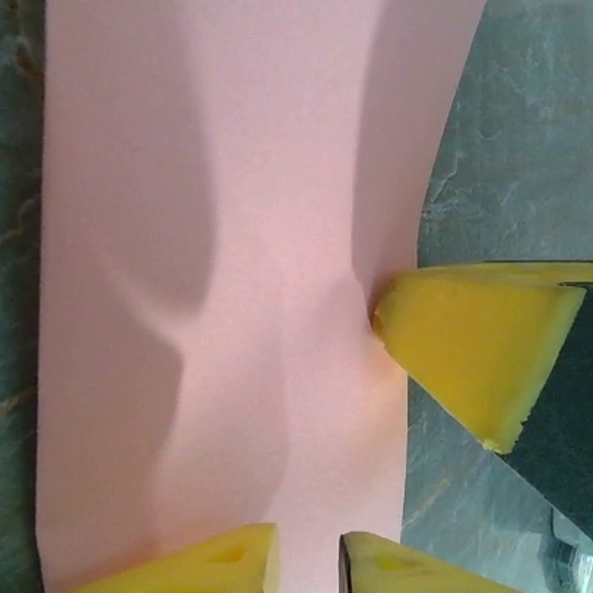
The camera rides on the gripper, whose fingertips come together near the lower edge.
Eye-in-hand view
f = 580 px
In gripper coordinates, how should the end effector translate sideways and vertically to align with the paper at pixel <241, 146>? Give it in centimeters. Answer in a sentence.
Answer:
You'd move 1.1 centimeters left and 6.2 centimeters up.
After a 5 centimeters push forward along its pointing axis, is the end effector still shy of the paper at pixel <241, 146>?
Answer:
no
